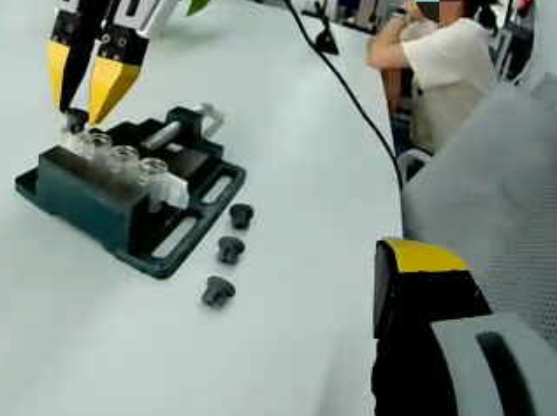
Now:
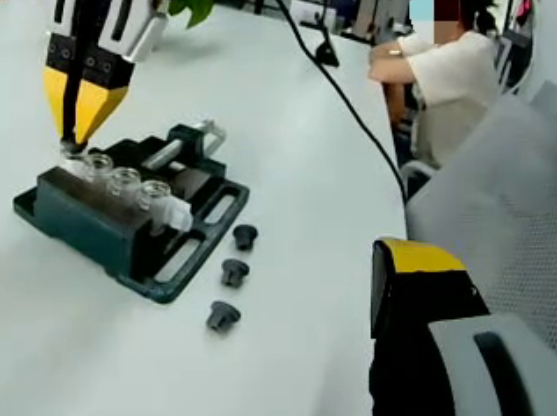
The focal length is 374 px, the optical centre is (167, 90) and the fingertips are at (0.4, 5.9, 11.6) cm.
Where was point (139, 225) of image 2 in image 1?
[137, 201]
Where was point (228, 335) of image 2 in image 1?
[223, 310]
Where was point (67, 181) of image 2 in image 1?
[68, 159]
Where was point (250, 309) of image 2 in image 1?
[245, 285]
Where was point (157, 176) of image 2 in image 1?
[155, 155]
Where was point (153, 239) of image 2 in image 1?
[151, 216]
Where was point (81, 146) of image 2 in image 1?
[90, 124]
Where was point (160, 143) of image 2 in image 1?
[159, 124]
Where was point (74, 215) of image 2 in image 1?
[74, 192]
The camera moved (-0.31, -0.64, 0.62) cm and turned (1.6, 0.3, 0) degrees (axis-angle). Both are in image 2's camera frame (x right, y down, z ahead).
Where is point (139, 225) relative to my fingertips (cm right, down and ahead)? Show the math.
In image 1: (137, 201)
Lens distortion: too large to triangulate
Estimated depth ≈ 20.8 cm
Right of the camera ≈ -1.6 cm
Down from the camera ≈ 7.9 cm
Offset = (right, down, depth) - fingertips = (-1.6, 7.9, 20.8) - (0.4, 5.9, 11.6) = (-2.0, 2.0, 9.2) cm
Is that point where the fingertips would close? no
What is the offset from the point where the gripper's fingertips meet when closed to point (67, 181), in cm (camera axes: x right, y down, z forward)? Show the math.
In image 1: (68, 159)
Lens distortion: too large to triangulate
Estimated depth ≈ 23.3 cm
Right of the camera ≈ -6.5 cm
Down from the camera ≈ 6.0 cm
Offset = (right, down, depth) - fingertips = (-6.5, 6.0, 23.3) - (0.4, 5.9, 11.6) = (-6.9, 0.1, 11.7) cm
Is that point where the fingertips would close? no
